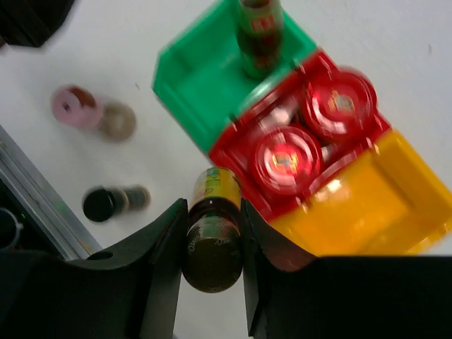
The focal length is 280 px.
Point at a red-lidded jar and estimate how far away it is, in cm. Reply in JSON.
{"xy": [287, 162], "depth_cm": 25.1}
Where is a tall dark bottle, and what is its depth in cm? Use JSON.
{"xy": [259, 18], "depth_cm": 24.0}
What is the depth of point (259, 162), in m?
0.254
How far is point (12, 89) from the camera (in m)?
0.445
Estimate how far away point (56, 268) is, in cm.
3.4
